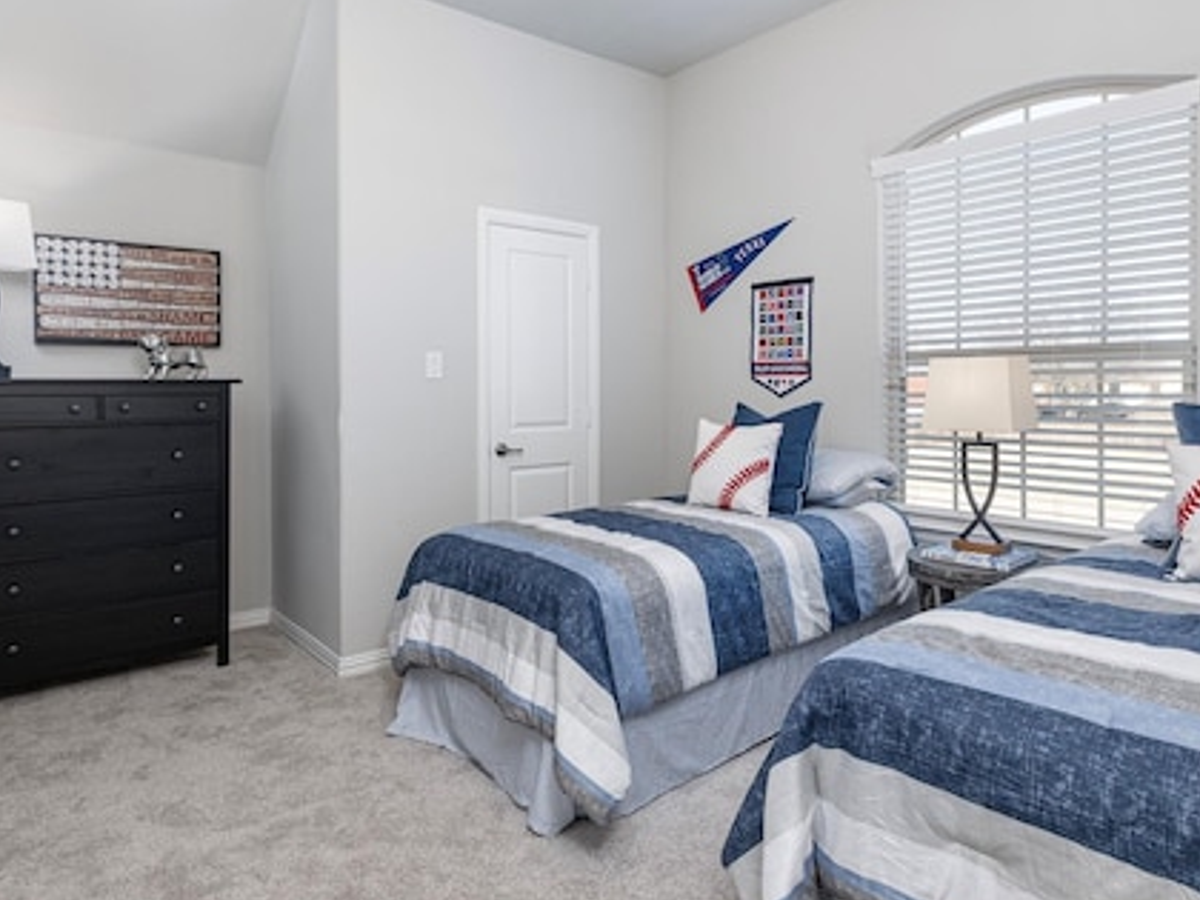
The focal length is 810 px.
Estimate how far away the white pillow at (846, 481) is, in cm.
322.9
